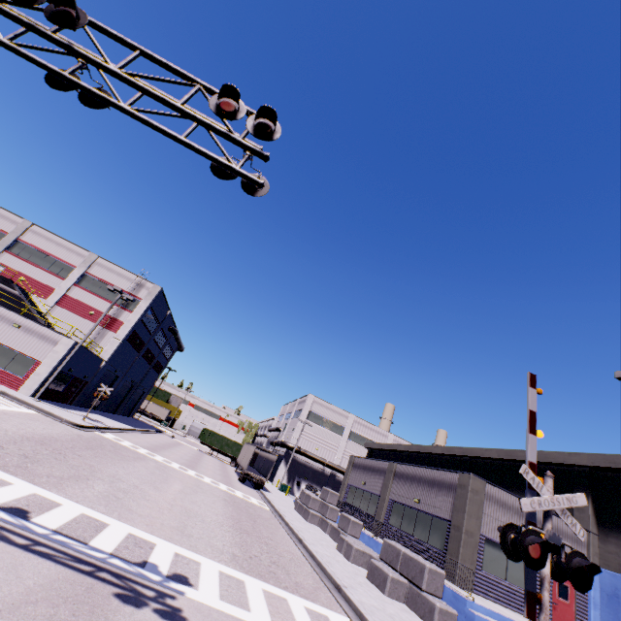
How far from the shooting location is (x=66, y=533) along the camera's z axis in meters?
7.29

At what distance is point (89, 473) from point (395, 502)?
62.7 ft

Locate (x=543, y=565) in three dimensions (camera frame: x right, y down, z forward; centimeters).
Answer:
(487, 532, 648)

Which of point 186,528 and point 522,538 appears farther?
point 186,528

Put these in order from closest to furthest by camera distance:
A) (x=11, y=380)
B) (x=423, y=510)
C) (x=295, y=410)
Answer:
(x=423, y=510) < (x=11, y=380) < (x=295, y=410)

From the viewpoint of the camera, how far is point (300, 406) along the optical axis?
57.3 metres

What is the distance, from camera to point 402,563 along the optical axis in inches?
587

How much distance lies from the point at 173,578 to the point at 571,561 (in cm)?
902

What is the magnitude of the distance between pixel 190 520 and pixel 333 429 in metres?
43.0

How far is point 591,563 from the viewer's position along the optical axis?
21.2 feet

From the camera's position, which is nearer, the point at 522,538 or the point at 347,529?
the point at 522,538

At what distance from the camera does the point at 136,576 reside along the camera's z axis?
22.4ft

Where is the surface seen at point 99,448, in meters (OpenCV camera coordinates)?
(-12.30, 8.06, 18.09)

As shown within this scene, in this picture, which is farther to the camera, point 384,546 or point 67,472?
point 384,546

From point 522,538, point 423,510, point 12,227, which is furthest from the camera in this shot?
point 12,227

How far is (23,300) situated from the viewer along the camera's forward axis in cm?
3291

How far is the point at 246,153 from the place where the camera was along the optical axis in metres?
7.28

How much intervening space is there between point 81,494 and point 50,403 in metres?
20.6

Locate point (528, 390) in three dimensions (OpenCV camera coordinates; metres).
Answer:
(5.84, 2.15, 8.32)

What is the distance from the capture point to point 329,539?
21359mm

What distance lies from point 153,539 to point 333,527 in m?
17.7

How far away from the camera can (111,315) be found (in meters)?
34.3

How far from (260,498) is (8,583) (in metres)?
27.1
